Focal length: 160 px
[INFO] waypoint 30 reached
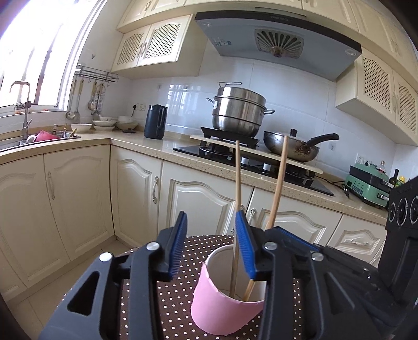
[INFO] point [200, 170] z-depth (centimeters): 62.3
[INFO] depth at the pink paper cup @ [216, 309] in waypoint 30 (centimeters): 11.0
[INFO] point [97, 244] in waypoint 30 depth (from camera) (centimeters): 80.5
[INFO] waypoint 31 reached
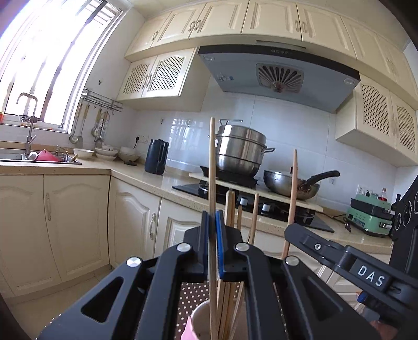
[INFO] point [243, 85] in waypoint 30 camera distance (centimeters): 99.3
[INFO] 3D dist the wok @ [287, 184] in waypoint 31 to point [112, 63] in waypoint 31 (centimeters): 161.4
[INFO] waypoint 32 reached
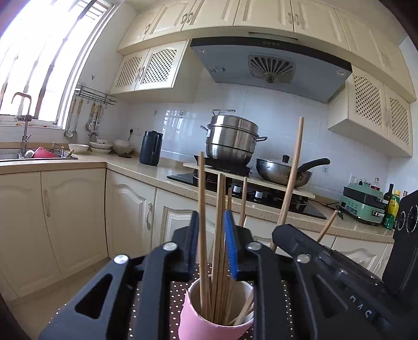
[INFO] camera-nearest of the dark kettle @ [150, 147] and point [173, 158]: dark kettle @ [150, 147]
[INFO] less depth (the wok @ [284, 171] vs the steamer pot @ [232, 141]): wok
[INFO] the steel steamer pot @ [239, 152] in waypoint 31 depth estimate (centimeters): 74.8
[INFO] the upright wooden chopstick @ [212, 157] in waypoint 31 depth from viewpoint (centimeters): 15.3
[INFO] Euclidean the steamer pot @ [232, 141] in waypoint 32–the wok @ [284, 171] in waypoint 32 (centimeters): 28.6
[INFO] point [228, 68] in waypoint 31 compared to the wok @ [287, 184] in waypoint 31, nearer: wok @ [287, 184] in waypoint 31
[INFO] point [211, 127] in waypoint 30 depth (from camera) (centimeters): 115.0
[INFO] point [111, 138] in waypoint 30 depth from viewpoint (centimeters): 75.9
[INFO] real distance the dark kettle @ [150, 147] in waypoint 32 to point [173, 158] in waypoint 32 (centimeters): 32.2
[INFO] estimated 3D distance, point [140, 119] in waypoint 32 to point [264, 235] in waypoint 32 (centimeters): 141.8
